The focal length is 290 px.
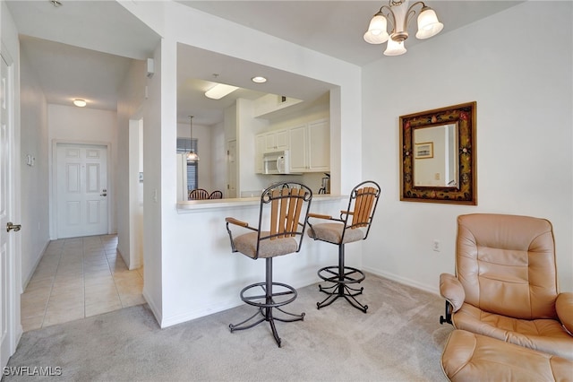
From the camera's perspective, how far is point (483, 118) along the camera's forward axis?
2713 mm

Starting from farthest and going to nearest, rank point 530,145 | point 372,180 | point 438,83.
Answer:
point 372,180
point 438,83
point 530,145

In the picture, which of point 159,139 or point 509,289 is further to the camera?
point 159,139

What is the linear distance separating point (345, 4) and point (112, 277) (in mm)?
3919

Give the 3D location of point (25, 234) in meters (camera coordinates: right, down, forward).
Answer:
(-3.09, 0.51, 3.46)

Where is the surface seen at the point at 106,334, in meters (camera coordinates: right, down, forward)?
(-1.41, 1.13, 2.29)

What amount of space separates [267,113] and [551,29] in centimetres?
381

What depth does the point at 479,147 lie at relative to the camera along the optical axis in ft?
9.00

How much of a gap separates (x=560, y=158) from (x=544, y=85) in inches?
23.8

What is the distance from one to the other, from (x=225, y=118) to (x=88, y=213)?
3.61 meters

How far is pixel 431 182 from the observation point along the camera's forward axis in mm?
3113

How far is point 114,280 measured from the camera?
3520mm

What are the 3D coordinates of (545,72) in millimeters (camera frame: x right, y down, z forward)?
(2104, -963, 2369)

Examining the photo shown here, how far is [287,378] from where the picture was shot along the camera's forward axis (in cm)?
179

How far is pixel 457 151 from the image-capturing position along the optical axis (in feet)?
9.51

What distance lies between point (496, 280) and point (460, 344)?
80 cm

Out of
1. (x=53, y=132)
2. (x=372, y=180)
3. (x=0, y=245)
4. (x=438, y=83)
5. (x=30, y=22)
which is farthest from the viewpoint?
(x=53, y=132)

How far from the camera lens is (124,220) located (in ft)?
14.0

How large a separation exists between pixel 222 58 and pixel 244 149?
2779 mm

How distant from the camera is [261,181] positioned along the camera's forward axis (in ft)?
18.7

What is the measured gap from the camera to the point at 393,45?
206cm

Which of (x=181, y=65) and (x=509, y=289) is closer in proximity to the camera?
(x=509, y=289)

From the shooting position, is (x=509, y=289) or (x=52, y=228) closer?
(x=509, y=289)
